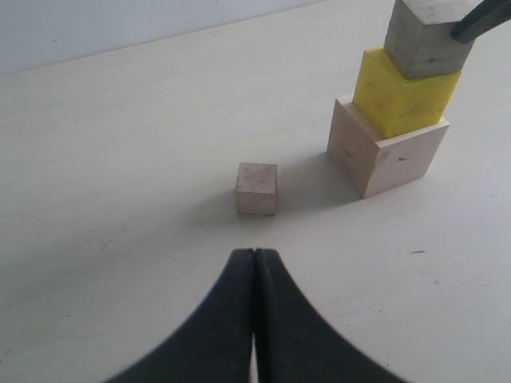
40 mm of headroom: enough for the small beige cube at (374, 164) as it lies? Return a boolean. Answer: False
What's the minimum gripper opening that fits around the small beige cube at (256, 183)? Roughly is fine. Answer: 39 mm.
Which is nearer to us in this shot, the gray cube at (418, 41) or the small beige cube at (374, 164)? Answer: The gray cube.
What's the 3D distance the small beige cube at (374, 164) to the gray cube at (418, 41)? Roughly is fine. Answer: 121 mm.
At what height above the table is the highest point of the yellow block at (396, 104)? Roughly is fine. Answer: 142 mm.
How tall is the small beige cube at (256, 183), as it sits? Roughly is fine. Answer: 40 mm.
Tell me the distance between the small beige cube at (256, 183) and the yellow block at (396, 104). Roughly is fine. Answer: 147 mm.
